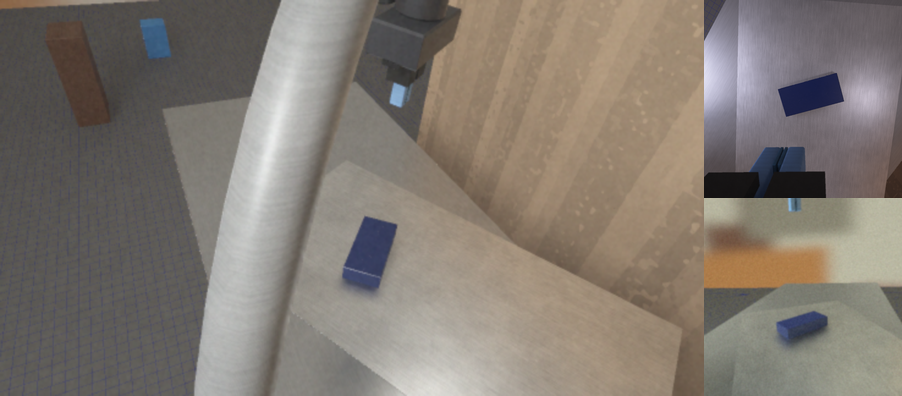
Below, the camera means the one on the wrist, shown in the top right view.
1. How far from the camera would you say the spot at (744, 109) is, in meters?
0.41 meters
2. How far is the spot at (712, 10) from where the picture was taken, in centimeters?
131 centimeters
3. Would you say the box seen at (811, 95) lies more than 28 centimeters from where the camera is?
yep
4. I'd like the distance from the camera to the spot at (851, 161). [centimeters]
40 centimeters
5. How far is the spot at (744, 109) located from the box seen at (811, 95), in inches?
6 inches
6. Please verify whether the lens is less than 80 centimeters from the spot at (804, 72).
yep
